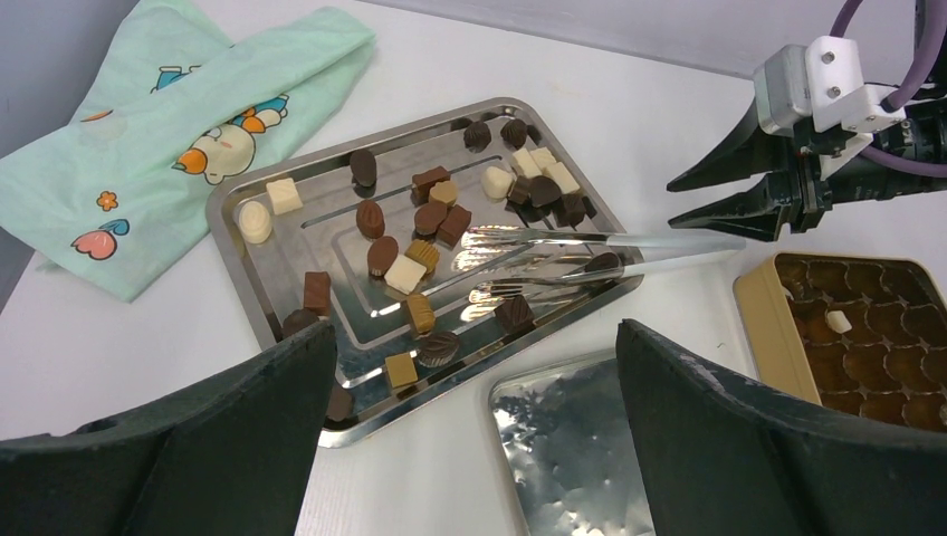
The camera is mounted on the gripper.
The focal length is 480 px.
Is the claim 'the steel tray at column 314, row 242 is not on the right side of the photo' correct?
yes
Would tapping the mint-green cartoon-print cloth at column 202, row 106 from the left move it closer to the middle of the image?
yes
